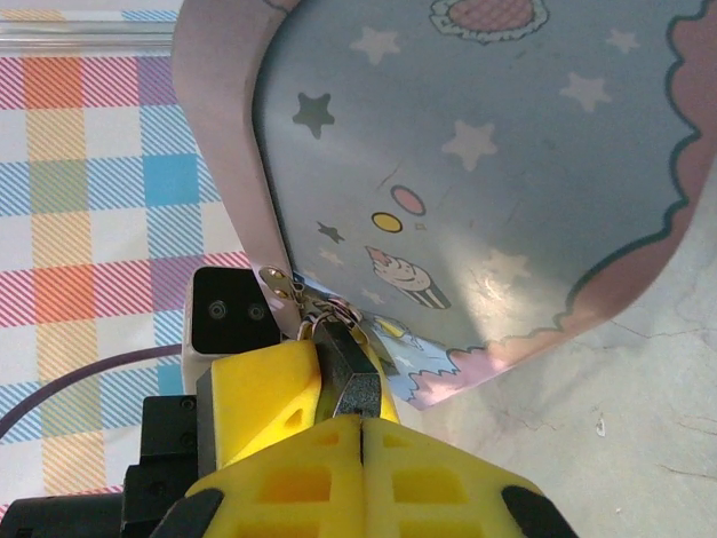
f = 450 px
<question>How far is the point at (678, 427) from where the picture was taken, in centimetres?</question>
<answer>The point at (678, 427) sits about 16.3 cm away.</answer>
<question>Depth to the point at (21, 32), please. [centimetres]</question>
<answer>I'd estimate 70.5 cm.</answer>
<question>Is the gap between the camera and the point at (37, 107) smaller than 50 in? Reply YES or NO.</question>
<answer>YES</answer>
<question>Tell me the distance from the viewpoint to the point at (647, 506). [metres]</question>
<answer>Depth: 0.180 m.</answer>
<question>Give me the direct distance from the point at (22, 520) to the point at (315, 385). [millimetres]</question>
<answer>The distance is about 168 mm.</answer>
